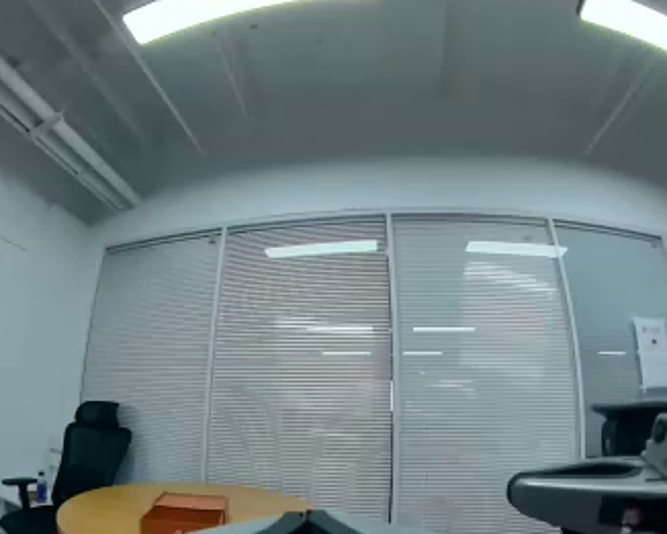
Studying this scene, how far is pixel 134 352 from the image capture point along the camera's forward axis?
1871 mm

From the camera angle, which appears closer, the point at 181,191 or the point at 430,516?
the point at 430,516

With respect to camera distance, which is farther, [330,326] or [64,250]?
[64,250]

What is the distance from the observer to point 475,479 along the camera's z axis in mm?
1334

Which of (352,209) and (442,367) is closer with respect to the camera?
(442,367)

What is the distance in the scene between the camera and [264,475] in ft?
4.696

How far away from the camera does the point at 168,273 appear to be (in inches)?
83.56

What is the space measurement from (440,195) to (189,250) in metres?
1.813

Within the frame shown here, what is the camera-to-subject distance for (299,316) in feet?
6.097

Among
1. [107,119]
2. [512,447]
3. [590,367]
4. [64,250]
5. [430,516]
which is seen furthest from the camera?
[107,119]

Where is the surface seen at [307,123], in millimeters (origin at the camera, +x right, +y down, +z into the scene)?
(-197, -1193, 2600)

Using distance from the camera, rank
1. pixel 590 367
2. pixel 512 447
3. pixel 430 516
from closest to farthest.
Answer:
pixel 430 516, pixel 512 447, pixel 590 367

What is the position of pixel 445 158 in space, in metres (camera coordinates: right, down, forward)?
(0.813, -0.825, 2.312)

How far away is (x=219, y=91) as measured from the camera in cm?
252.0

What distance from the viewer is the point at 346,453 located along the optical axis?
1.465 meters

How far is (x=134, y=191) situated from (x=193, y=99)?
0.926 metres

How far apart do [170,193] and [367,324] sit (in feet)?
6.342

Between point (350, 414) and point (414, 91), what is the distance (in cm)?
268.3

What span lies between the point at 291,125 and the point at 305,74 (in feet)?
1.680

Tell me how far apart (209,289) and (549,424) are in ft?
7.543

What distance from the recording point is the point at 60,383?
68.68 inches

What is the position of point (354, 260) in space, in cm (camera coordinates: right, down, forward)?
(13.5, -4.1, 199.6)

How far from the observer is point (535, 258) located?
6.302 ft
